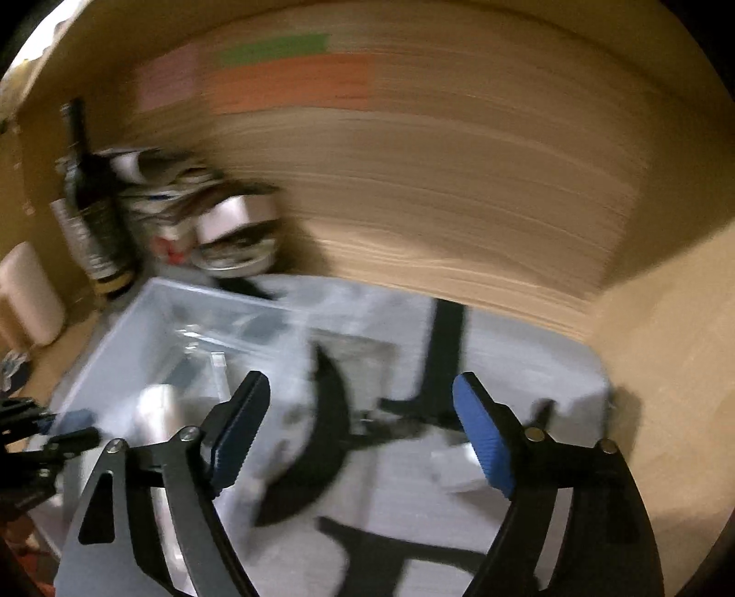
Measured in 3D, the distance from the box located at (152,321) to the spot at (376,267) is 26.8 cm.
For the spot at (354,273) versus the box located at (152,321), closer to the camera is the box located at (152,321).
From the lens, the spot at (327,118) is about 25.2 cm away.
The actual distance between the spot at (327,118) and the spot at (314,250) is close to 17.1 cm.
